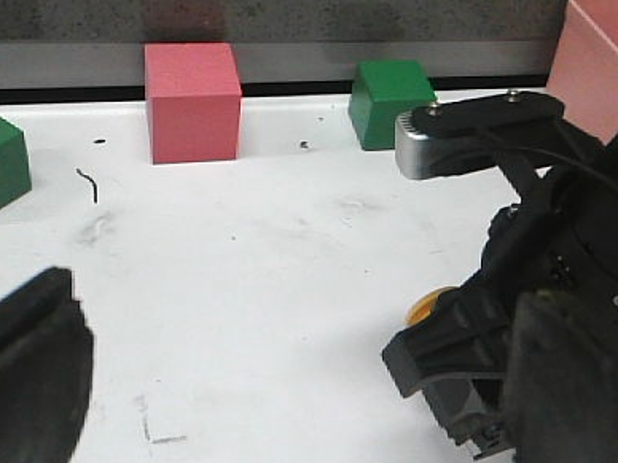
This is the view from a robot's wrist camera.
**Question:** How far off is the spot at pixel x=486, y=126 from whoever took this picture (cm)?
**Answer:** The z-distance from the camera to the spot at pixel x=486, y=126 is 30.8 centimeters.

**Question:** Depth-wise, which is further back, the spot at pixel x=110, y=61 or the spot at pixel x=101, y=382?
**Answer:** As for the spot at pixel x=110, y=61 and the spot at pixel x=101, y=382, the farther away is the spot at pixel x=110, y=61.

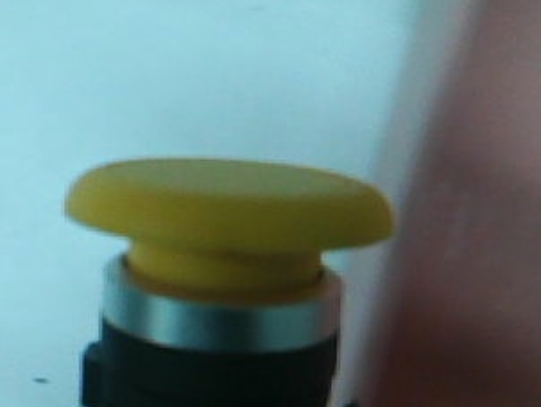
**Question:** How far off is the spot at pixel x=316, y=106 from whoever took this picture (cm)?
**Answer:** The z-distance from the camera to the spot at pixel x=316, y=106 is 26.1 centimeters.

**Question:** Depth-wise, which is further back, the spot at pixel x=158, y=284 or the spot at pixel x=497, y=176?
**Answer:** As for the spot at pixel x=158, y=284 and the spot at pixel x=497, y=176, the farther away is the spot at pixel x=497, y=176.

